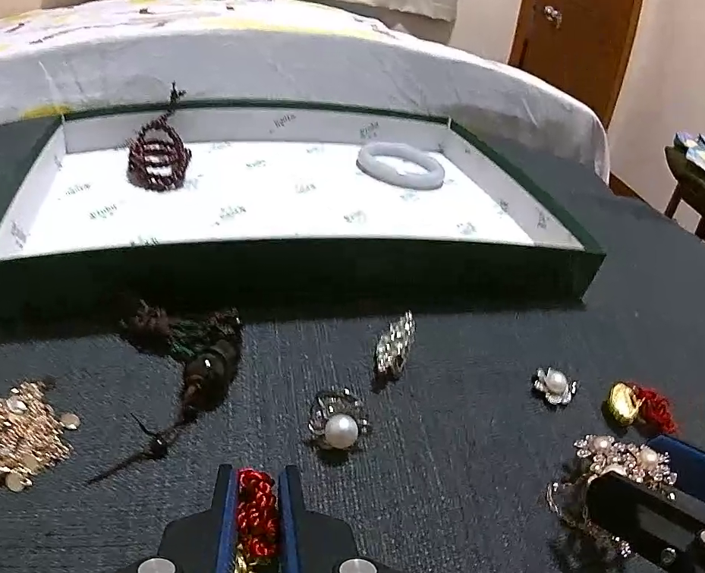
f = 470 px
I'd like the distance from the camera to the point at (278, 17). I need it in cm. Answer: Somewhere near 74.4cm.
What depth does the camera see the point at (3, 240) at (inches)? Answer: Somewhere near 7.0in.
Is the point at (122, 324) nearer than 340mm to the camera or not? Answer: yep
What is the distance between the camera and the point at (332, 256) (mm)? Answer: 194mm from the camera.
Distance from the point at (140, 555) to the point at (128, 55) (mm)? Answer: Straight line: 556mm.
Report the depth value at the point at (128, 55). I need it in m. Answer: 0.475m from the camera.
